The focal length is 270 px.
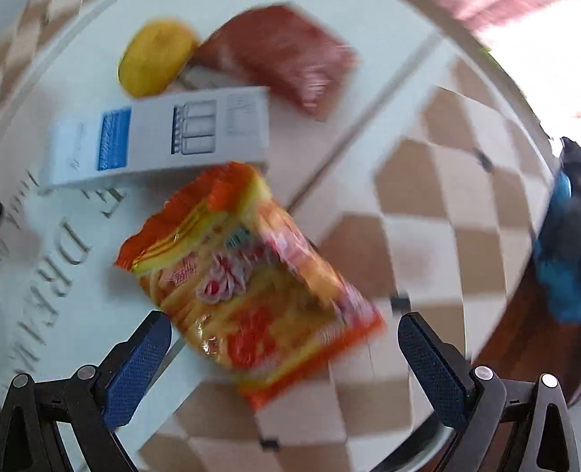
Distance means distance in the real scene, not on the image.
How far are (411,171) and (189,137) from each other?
0.12 meters

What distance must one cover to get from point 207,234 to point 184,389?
9.9cm

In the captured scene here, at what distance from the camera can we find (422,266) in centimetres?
15.2

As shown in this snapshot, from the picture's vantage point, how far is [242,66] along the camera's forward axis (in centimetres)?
12.0

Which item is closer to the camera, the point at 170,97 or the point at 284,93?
the point at 170,97

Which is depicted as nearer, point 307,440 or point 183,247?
point 183,247

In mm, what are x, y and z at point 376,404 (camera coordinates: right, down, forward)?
(58, 111, 150)

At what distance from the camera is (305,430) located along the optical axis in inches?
5.69

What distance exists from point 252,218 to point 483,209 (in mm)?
164

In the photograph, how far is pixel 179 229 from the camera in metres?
0.11

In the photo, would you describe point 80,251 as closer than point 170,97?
No

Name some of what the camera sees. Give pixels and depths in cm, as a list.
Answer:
- yellow lemon (154, 59): 10.8 cm
- orange noodle packet (242, 285): 11.6 cm

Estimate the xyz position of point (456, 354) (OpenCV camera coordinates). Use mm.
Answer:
(55, 39, 73)

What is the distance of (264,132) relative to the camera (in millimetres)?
107

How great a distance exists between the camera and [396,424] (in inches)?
6.01

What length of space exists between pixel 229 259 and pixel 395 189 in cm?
10.1

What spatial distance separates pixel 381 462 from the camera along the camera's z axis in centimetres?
15.3

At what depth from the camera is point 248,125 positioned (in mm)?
105
